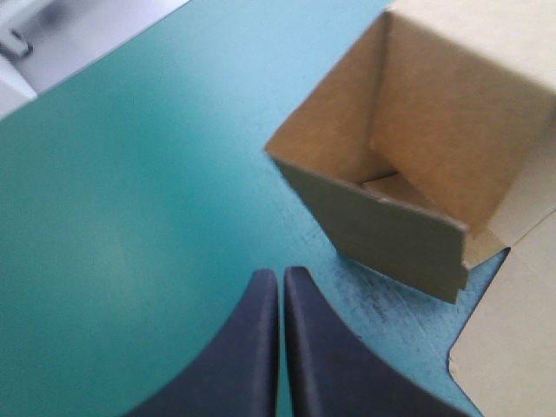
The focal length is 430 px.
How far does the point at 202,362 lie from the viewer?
0.07m

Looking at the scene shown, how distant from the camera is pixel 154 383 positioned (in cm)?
35.6

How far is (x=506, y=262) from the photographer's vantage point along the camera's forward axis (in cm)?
33.4

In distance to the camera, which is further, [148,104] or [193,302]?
[148,104]

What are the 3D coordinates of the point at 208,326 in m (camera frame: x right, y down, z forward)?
(-0.056, 0.118, 0.365)

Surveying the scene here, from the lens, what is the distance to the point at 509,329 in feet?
1.04

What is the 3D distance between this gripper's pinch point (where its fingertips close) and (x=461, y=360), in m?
0.26

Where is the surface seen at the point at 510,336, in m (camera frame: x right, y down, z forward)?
(0.172, 0.109, 0.317)

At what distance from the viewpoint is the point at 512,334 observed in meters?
0.32

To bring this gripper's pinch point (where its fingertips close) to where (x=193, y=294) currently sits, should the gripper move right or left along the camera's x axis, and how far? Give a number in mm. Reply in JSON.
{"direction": "left", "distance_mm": 73}

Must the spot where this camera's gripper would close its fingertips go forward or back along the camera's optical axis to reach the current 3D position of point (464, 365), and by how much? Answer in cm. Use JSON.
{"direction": "forward", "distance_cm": 19.7}

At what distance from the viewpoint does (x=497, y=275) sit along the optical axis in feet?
1.09

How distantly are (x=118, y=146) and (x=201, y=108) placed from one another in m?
0.10

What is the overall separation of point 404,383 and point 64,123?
0.50 m

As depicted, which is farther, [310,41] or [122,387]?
[310,41]

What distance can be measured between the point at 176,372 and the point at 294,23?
1.184 ft

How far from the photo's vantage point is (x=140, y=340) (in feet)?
1.22

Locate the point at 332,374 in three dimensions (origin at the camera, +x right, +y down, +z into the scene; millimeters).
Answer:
(9, 30, 68)

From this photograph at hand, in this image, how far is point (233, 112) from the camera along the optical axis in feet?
1.45

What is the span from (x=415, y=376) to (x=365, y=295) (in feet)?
0.22

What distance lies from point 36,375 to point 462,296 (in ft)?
1.19

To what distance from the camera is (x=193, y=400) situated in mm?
62

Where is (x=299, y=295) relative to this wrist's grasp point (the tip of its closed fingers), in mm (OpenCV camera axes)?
(4, -7, -22)

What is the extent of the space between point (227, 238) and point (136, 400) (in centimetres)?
15.0

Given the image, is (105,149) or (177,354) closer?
(177,354)
